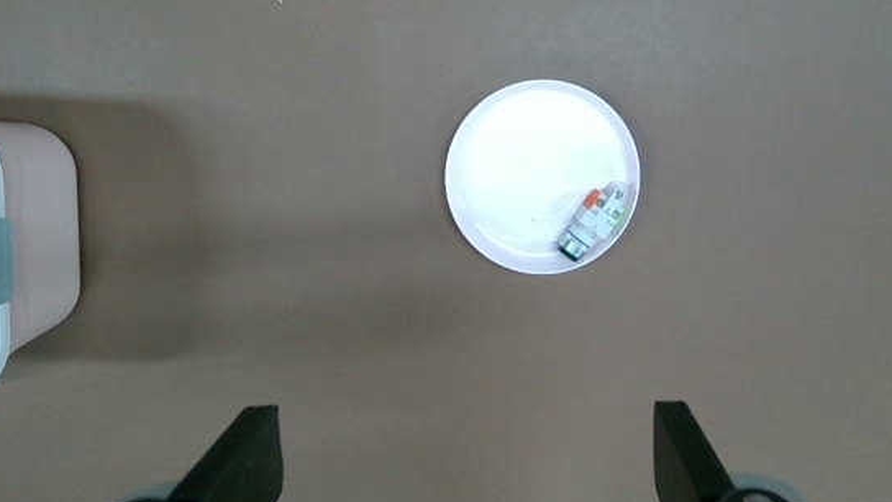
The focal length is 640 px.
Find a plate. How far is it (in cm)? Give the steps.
Location: (543, 141)
Endpoints: (445, 177), (638, 177)
Apparent size = 638 − 445 = 193 px
Real size ≈ 18.4 cm
Distance = focal length × real size / apparent size = 640 × 18.4 / 193 = 61.0 cm
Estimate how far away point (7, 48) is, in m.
0.591
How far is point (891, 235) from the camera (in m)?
0.632
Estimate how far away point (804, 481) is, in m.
0.658
